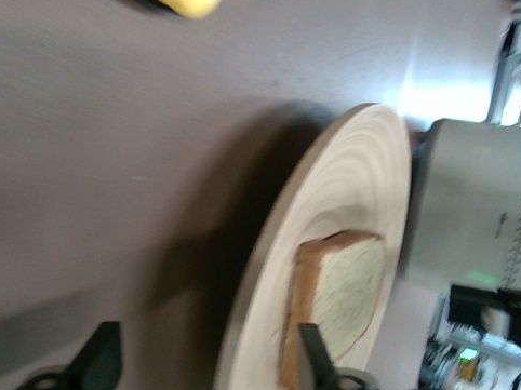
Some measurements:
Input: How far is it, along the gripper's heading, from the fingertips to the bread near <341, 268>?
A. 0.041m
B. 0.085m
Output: B.
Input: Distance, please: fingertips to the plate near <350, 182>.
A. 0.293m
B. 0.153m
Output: B.
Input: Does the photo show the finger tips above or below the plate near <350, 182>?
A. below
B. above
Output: A.
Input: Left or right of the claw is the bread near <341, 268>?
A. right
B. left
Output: A.
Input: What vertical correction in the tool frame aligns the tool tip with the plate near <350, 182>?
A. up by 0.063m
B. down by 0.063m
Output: A.
